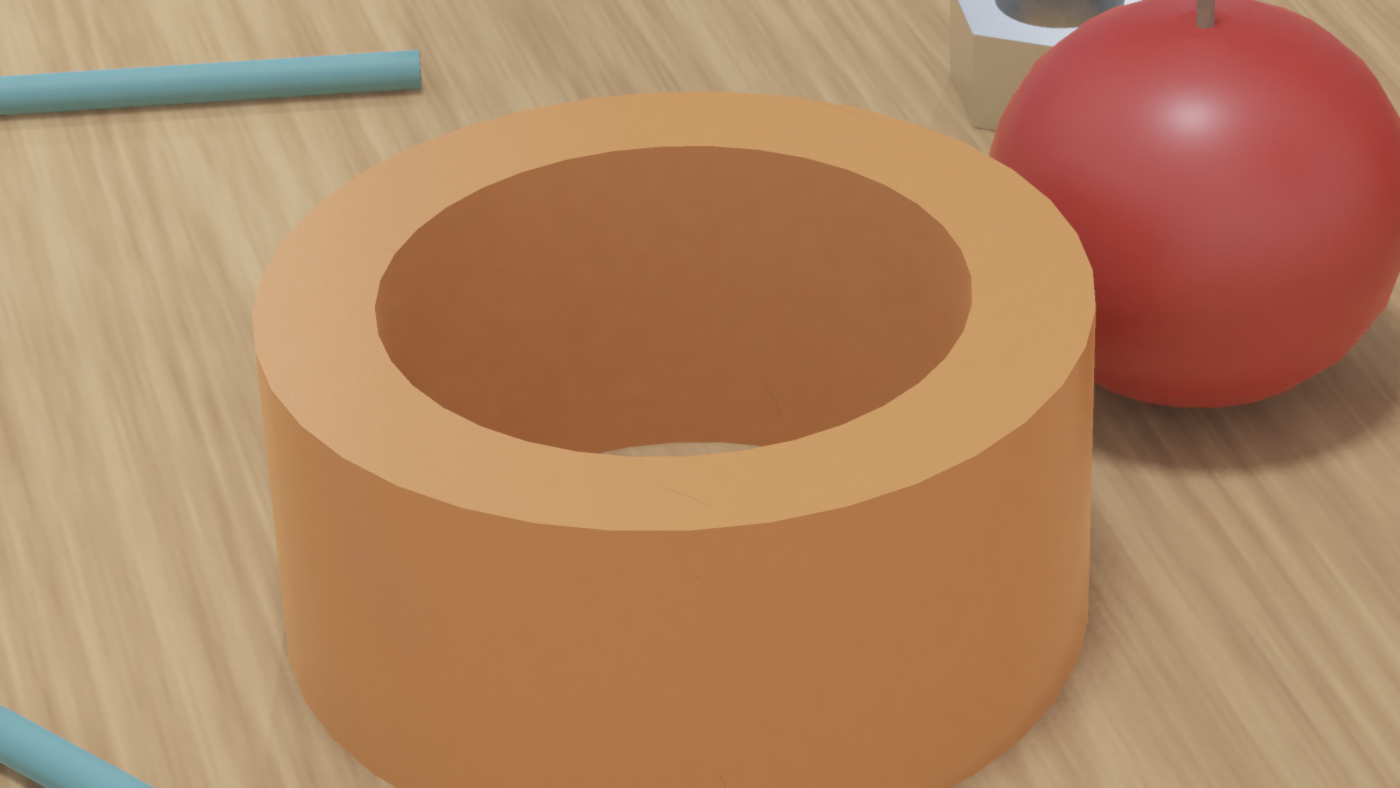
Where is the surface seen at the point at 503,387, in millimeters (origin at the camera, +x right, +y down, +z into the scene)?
(-27, -1, 548)

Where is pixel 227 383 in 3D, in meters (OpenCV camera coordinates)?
(-0.069, -0.002, 0.581)

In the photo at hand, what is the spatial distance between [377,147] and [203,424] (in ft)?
0.272

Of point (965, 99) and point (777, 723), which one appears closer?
point (777, 723)

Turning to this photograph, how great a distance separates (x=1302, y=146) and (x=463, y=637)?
138 mm

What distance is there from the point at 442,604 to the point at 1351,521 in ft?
0.448

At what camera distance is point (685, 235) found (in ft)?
1.789

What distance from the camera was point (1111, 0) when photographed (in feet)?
2.115

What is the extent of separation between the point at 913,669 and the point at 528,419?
0.302 ft

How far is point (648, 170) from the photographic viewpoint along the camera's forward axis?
0.540 metres

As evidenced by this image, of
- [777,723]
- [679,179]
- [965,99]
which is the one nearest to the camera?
[777,723]

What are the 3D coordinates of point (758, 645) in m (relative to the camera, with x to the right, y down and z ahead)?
(0.007, 0.030, 0.471)

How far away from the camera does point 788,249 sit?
0.543 metres

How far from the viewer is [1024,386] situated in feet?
1.590

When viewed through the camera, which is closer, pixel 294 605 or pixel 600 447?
pixel 294 605

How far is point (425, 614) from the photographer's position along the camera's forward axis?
0.479m

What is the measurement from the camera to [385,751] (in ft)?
1.633

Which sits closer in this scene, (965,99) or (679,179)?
(679,179)

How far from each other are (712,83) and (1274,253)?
0.477 feet

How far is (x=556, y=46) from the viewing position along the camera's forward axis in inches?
26.24

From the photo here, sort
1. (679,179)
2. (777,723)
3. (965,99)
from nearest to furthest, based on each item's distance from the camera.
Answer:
(777,723) < (679,179) < (965,99)

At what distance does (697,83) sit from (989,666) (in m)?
0.187

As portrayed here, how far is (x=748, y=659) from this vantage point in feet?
1.549
